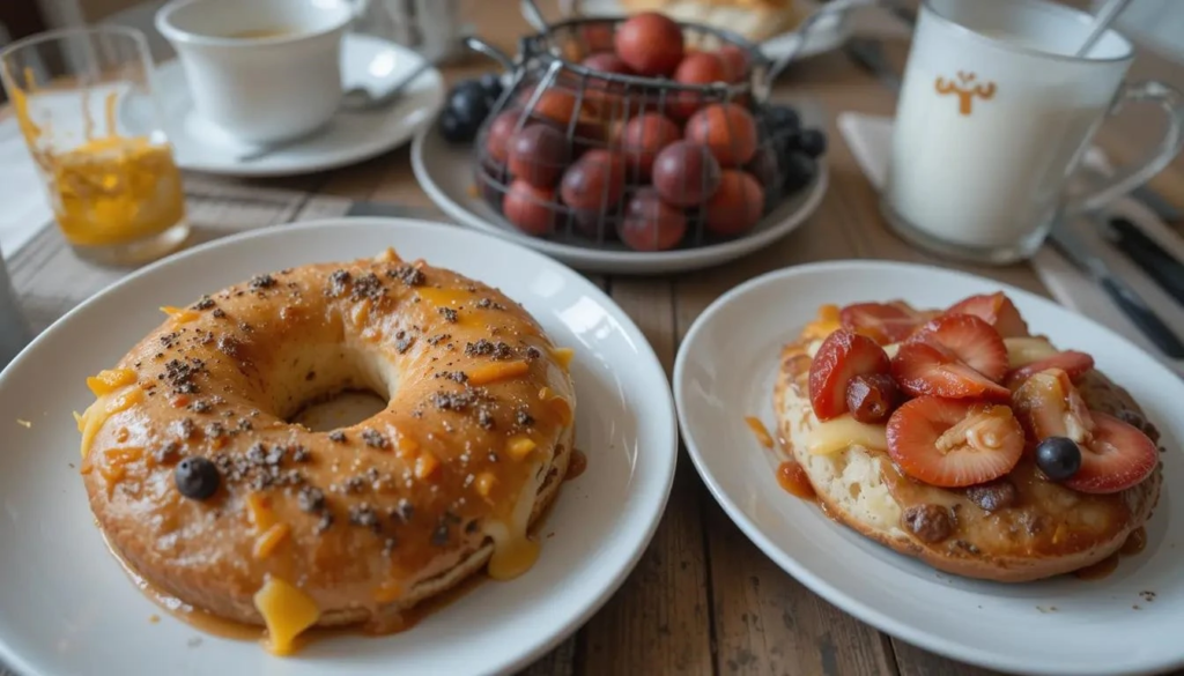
How long is the saucer located at x=319, y=143 from one end to the other (centimeters)? Answer: 15
Determine the physical width of the glazed bagel located at x=328, y=482. Use centimeters. Answer: 13
Planning a pinch grasp: is the sliced strawberry located at x=954, y=440 narrower than the 1 centimetre finger gap? Answer: no
Give the depth of the glazed bagel located at x=328, y=482 relative to the camera. Use centimeters. Answer: 26
Need the closer of the sliced strawberry located at x=954, y=440 and the saucer located at x=319, y=143 to the camera. Answer: sliced strawberry
The sliced strawberry located at x=954, y=440 — how long is it (centimeters)? Answer: 4
